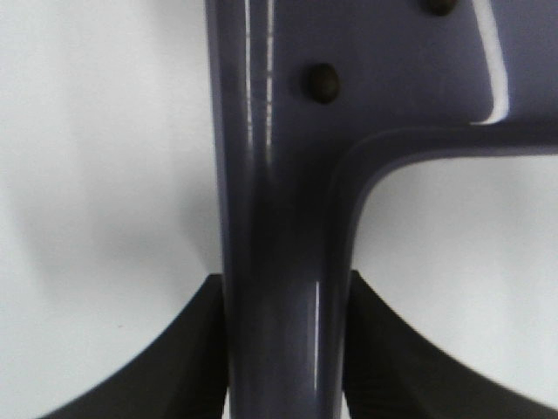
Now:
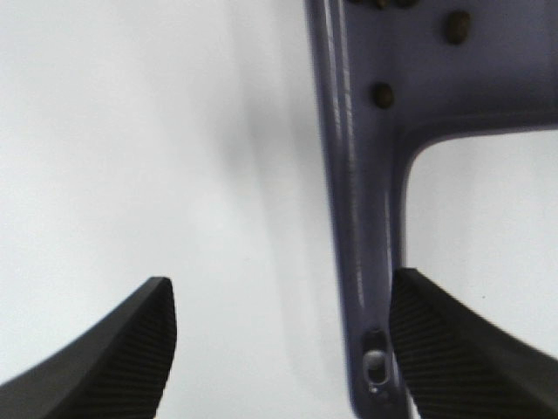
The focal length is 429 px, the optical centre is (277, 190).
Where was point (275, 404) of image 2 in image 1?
out of view
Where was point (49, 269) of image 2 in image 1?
out of view
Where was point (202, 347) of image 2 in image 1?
out of view
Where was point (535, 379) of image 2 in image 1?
on the gripper
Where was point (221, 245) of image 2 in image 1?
out of view
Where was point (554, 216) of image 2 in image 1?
[508, 266]
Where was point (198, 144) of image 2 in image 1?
out of view
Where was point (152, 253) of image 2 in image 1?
out of view
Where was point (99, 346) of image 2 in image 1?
on the gripper
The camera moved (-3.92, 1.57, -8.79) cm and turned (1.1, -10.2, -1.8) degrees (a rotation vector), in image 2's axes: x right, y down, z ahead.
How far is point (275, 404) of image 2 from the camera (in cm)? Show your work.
In image 1: out of view, so can't triangulate
Depth ≈ 27.7 cm
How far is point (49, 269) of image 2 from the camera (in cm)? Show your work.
In image 1: out of view, so can't triangulate
Depth ≈ 27.1 cm
